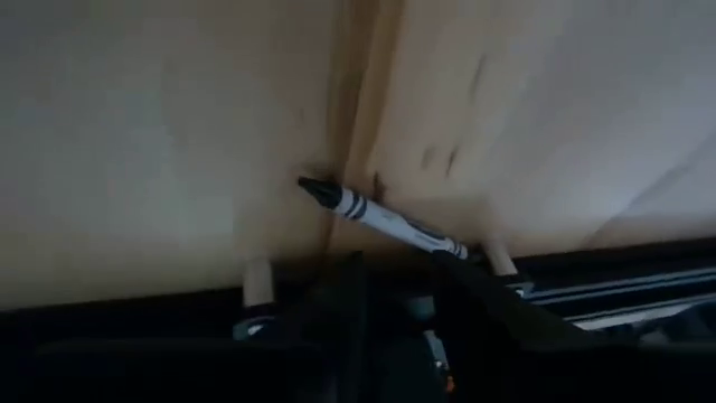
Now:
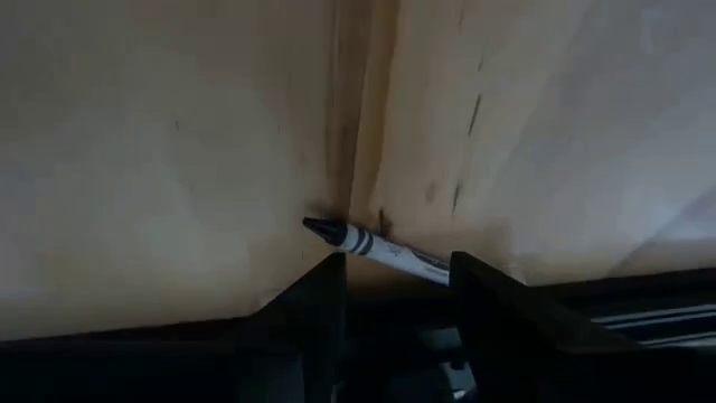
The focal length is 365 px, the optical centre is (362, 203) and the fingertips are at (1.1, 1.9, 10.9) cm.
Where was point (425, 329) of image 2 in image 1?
[410, 297]
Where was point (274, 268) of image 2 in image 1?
[261, 233]
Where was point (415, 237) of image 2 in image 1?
[408, 203]
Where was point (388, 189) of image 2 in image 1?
[386, 153]
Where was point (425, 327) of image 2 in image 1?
[410, 295]
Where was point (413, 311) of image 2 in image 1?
[397, 281]
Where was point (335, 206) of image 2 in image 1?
[330, 167]
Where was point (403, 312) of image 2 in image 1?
[387, 282]
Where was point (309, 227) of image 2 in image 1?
[304, 188]
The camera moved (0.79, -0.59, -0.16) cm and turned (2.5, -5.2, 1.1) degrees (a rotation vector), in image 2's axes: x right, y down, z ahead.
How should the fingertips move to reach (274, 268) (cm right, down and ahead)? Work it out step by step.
Match in image 1: (261, 233)
Lens distortion: small
Corrected for the turn = (261, 233) rotated by (-2.5, 5.2, -1.1) degrees = (296, 250)
Shift in x = 296 - 274 = 22 px
Pixels from centre = 296 - 362 = -66 px
Depth = (focal length * move right - pixels from centre * move ahead) / shift = (365 * 0.79 - (-66) * (-0.16)) / 22 = (288.35 - 10.56) / 22 = 277.79 / 22 = 12.6 cm
Right of the camera = (x - centre x) * depth / focal length = (274 - 362) * 12.6 / 365 = -3.0 cm
Down from the camera = (y - centre y) * depth / focal length = (268 - 203) * 12.6 / 365 = 2.2 cm
Offset = (right, down, depth) - fingertips = (-3.0, 2.2, 12.6) - (1.1, 1.9, 10.9) = (-4.1, 0.3, 1.7) cm
Between the fingers? maybe
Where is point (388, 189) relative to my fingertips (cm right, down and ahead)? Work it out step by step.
Match in image 1: (386, 153)
Lens distortion: small
Corrected for the turn = (386, 153) rotated by (-2.5, 5.2, -1.1) degrees = (419, 168)
Shift in x = 419 - 388 = 31 px
Pixels from centre = 419 - 362 = 57 px
Depth = (focal length * move right - pixels from centre * move ahead) / shift = (365 * 0.79 - 57 * (-0.16)) / 31 = (288.35 - (-9.12)) / 31 = 297.47 / 31 = 9.6 cm
Right of the camera = (x - centre x) * depth / focal length = (388 - 362) * 9.6 / 365 = 0.7 cm
Down from the camera = (y - centre y) * depth / focal length = (189 - 203) * 9.6 / 365 = -0.4 cm
Offset = (right, down, depth) - fingertips = (0.7, -0.4, 9.6) - (1.1, 1.9, 10.9) = (-0.4, -2.3, -1.3) cm
Between the fingers? no
